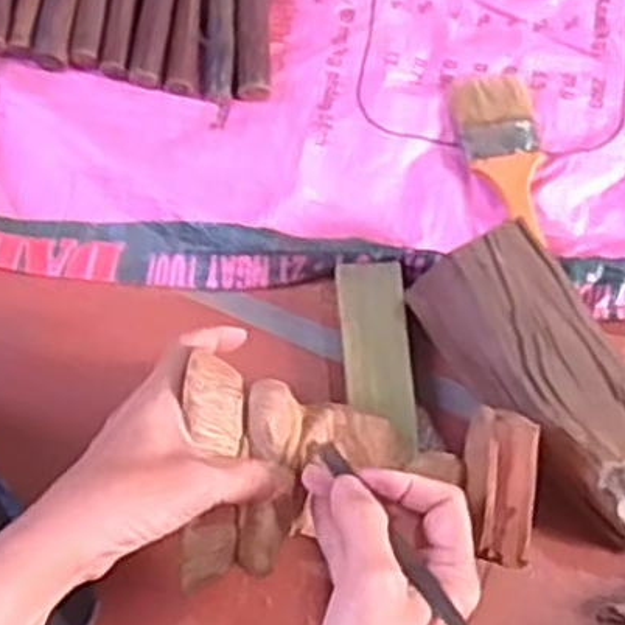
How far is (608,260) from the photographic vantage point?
2.048 feet

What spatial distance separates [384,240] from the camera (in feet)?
2.065

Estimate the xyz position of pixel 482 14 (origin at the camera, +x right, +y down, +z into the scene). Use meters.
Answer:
(0.110, -0.193, 0.703)

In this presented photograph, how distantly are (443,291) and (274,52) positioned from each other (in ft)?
0.712

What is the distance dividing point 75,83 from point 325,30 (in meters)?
0.166

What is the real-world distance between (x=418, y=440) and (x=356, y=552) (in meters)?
0.152

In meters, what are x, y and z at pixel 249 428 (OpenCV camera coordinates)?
(-0.031, 0.057, 0.495)

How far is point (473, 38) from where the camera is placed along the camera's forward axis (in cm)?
69.5

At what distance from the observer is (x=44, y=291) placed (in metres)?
0.609

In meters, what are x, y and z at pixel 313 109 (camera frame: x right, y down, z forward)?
(-0.001, -0.126, 0.661)

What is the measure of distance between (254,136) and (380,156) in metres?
0.080

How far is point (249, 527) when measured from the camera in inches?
19.57

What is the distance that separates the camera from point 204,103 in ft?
2.162

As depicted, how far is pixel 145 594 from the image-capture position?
0.553 meters

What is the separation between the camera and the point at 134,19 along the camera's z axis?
67.0 centimetres

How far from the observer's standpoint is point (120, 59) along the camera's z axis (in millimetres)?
660
